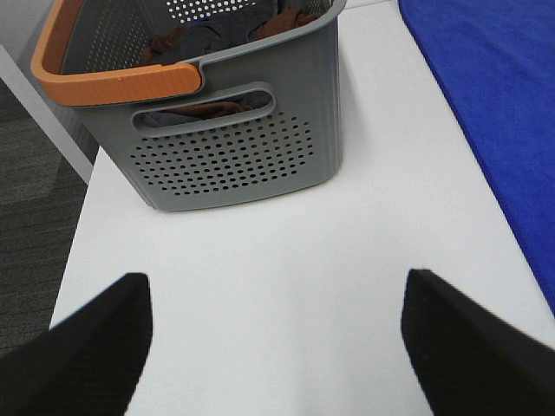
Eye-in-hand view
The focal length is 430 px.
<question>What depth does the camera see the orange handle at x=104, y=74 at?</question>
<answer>The camera is 0.322 metres from the orange handle at x=104, y=74.</answer>
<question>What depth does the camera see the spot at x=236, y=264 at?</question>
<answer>The camera is 0.422 metres from the spot at x=236, y=264.</answer>
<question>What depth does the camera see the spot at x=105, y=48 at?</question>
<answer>The camera is 0.494 metres from the spot at x=105, y=48.</answer>
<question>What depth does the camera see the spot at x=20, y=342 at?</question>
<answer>The camera is 1.202 metres from the spot at x=20, y=342.</answer>
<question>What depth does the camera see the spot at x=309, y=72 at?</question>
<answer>The camera is 0.344 metres from the spot at x=309, y=72.</answer>
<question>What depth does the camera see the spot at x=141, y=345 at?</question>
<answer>The camera is 0.111 metres from the spot at x=141, y=345.</answer>
